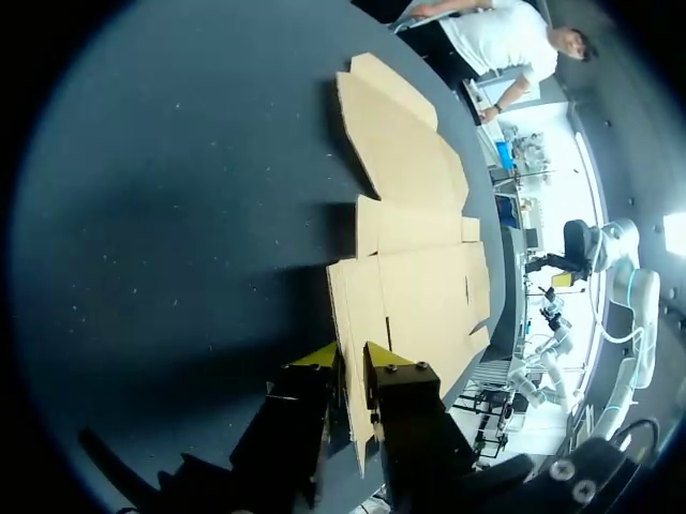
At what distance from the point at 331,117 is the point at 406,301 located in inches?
6.14

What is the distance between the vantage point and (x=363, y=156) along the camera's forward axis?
15.0 cm

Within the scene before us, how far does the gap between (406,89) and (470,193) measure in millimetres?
230

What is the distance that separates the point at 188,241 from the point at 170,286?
21mm

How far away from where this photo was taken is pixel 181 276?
0.075m

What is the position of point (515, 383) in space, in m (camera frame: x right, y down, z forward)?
(1.310, 0.965, 1.279)

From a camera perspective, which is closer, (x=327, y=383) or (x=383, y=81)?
(x=327, y=383)

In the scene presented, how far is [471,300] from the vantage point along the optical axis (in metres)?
0.306

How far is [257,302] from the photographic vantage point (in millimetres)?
99

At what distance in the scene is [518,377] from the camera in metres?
1.279

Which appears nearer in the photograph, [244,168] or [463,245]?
[244,168]

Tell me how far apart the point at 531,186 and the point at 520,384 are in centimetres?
362.3

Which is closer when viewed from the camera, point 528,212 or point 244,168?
point 244,168

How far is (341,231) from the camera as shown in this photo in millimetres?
140

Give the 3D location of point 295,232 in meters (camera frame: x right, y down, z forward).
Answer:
(-0.030, -0.017, 0.116)

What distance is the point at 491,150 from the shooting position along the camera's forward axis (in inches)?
50.34

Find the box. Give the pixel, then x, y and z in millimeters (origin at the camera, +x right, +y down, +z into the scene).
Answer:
[418,269], at (59, 4, 196)

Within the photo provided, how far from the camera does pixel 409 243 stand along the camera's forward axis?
189 millimetres
